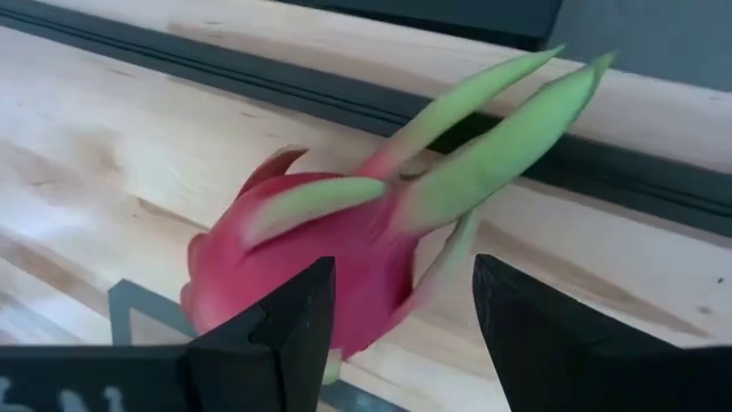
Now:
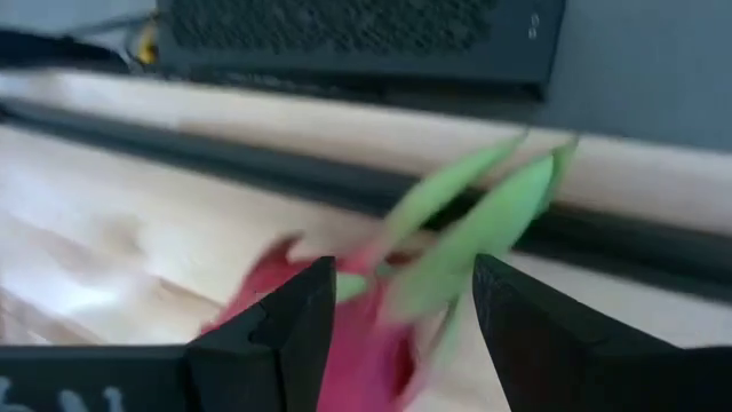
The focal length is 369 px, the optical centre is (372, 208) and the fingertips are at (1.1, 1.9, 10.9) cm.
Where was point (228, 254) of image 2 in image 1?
[215, 173]
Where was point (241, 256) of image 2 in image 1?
[230, 175]
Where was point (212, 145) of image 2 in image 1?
[203, 50]
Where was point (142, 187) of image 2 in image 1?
[121, 96]
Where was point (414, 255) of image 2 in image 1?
[423, 172]
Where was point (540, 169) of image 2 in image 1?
[580, 81]
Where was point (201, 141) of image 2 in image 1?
[191, 44]
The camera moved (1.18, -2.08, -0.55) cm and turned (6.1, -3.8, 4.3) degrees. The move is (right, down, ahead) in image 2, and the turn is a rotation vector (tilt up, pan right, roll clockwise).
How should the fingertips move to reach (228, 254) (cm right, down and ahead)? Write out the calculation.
Match in image 1: (215, 173)
Lens distortion: small
Without the rotation = (215, 173) rotated by (-6.1, 3.8, -4.3) degrees = (243, 223)
Parallax in y = 223 - 254 = -31 px
Pixels from centre = 223 - 208 = 15 px
Depth = (focal length * move down - pixels from centre * move ahead) / parallax = (369 * (-2.08) - 15 * (-0.55)) / (-31) = (-767.52 - (-8.25)) / (-31) = -759.27 / (-31) = 24.5 cm
Right of the camera = (x - centre x) * depth / focal length = (228 - 372) * 24.5 / 369 = -9.6 cm
Down from the camera = (y - centre y) * depth / focal length = (254 - 208) * 24.5 / 369 = 3.1 cm
Offset = (right, down, depth) - fingertips = (-9.6, 3.1, 24.5) - (1.1, 1.9, 10.9) = (-10.7, 1.2, 13.6) cm
If I closed now, would that point be between the fingertips? no
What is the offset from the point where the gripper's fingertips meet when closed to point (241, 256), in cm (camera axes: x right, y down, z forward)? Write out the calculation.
Match in image 1: (230, 175)
Lens distortion: small
Without the rotation = (230, 175) rotated by (-6.1, 3.8, -4.3) degrees = (257, 224)
Parallax in y = 224 - 256 = -32 px
Pixels from centre = 224 - 208 = 16 px
Depth = (focal length * move down - pixels from centre * move ahead) / parallax = (369 * (-2.08) - 16 * (-0.55)) / (-32) = (-767.52 - (-8.8)) / (-32) = -758.72 / (-32) = 23.7 cm
Right of the camera = (x - centre x) * depth / focal length = (241 - 372) * 23.7 / 369 = -8.4 cm
Down from the camera = (y - centre y) * depth / focal length = (256 - 208) * 23.7 / 369 = 3.1 cm
Offset = (right, down, depth) - fingertips = (-8.4, 3.1, 23.7) - (1.1, 1.9, 10.9) = (-9.5, 1.2, 12.8) cm
If I closed now, would that point be between the fingertips? no
